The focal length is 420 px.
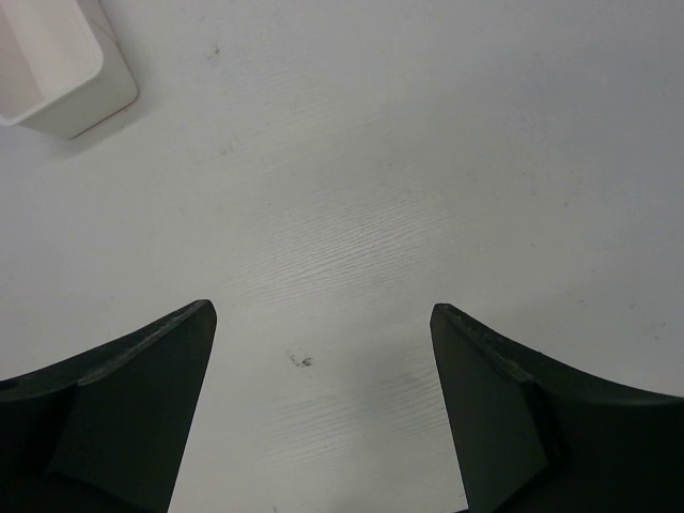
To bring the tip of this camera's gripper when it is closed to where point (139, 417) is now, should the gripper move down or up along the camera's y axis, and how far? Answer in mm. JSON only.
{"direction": "down", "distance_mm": 18}

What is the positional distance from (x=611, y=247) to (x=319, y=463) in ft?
0.894

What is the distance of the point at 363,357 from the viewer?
32.1 cm

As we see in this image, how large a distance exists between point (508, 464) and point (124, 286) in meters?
0.343

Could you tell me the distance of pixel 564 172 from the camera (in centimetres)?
31.2

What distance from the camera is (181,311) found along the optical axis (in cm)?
13.0

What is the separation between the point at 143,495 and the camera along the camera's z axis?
97 mm

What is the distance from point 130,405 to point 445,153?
29.2 centimetres

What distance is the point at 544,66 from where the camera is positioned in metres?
0.320

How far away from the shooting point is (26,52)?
37.7 centimetres

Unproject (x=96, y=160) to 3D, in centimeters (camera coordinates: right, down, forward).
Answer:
(-21.2, -9.0, 36.3)

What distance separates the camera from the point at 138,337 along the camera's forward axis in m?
0.104

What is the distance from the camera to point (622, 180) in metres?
0.306

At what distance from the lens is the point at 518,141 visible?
31.8 centimetres

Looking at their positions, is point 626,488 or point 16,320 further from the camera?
point 16,320

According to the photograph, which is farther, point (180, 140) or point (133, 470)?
point (180, 140)

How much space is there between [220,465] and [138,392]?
0.274 metres

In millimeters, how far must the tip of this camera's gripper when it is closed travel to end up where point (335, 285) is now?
179

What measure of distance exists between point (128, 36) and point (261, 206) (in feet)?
0.661

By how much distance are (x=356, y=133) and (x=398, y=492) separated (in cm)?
27.9

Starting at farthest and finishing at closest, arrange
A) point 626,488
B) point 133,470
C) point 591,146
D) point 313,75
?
point 313,75, point 591,146, point 133,470, point 626,488

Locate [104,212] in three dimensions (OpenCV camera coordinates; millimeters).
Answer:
(-203, -45, 358)

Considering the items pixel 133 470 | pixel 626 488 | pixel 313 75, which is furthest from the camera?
pixel 313 75

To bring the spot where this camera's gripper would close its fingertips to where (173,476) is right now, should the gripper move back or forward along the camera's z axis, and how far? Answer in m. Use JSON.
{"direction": "back", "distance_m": 0.035}

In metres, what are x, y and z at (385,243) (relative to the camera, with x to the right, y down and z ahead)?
(0.036, -0.016, 0.326)

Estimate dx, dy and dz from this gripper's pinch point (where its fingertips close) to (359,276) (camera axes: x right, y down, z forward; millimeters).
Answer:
(22, -7, 177)

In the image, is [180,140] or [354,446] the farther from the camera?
[180,140]
